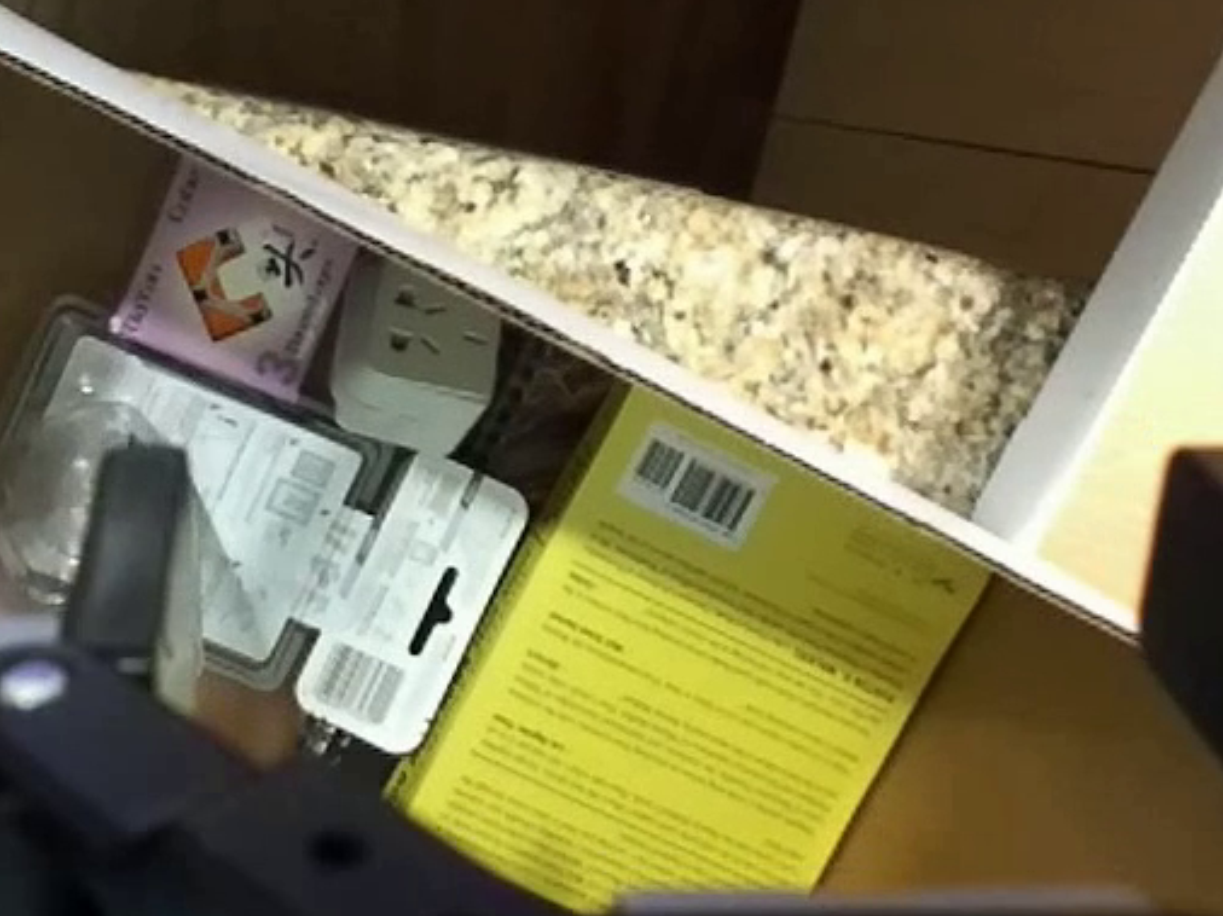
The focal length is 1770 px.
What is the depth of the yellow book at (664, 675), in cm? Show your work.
True size: about 14.2 cm
Opposite edges: (509, 587), (864, 789)
Apparent size = sqrt((864 - 509)^2 + (789 - 587)^2) = 408 px
Distance = focal length * true size / apparent size = 1770 * 14.2 / 408 = 61.6 cm
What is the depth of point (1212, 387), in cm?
63.5
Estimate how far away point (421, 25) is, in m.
1.455
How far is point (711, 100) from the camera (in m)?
1.481
